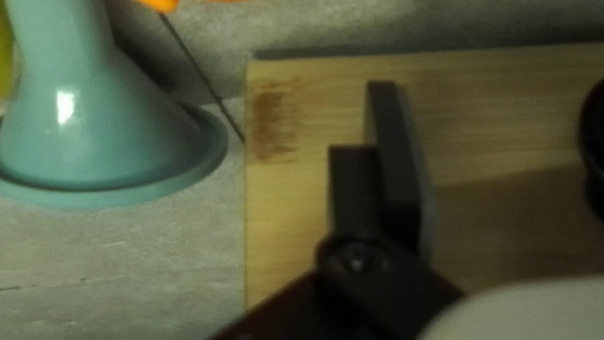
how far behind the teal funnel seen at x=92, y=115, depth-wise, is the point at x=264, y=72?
25 mm
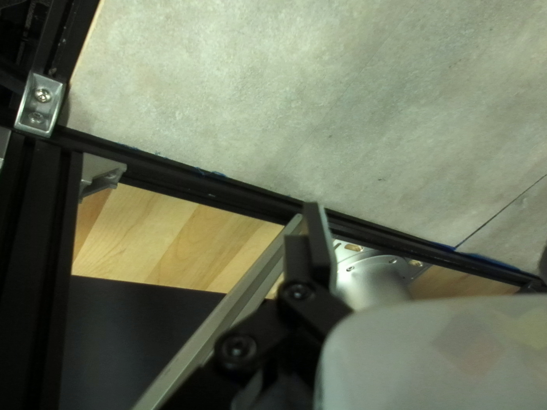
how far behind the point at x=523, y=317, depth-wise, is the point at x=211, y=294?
391 mm
